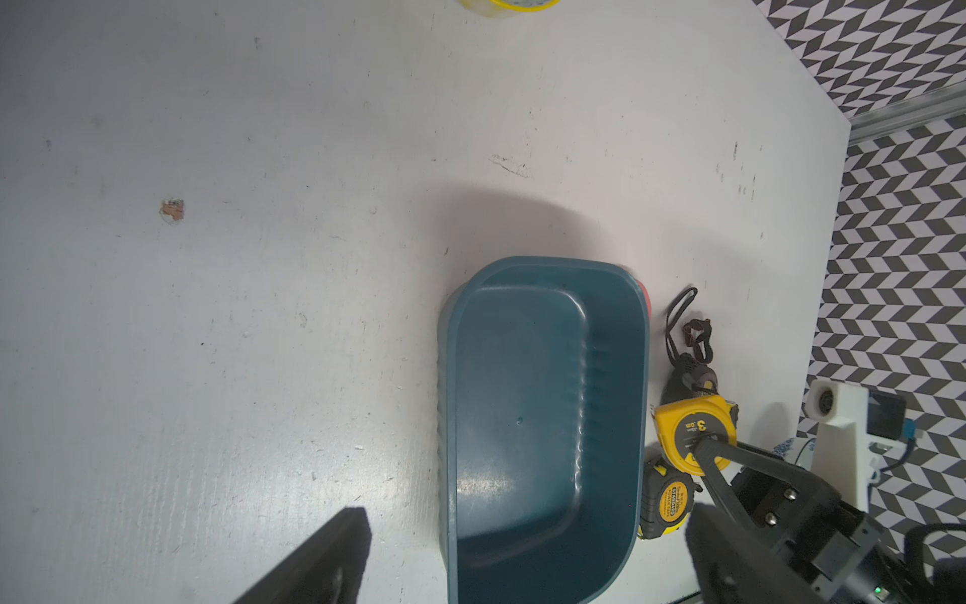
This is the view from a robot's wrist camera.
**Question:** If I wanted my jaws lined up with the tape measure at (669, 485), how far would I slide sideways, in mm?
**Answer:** right 176 mm

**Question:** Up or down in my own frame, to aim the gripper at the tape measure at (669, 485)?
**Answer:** down

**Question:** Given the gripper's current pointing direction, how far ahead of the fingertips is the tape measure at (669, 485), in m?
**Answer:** 0.185 m

